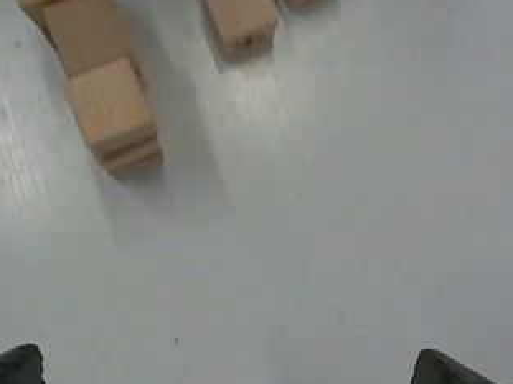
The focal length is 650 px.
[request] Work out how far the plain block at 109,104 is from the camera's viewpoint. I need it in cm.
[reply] It's roughly 26.7 centimeters from the lens.
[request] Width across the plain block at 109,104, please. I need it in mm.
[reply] Probably around 30 millimeters.
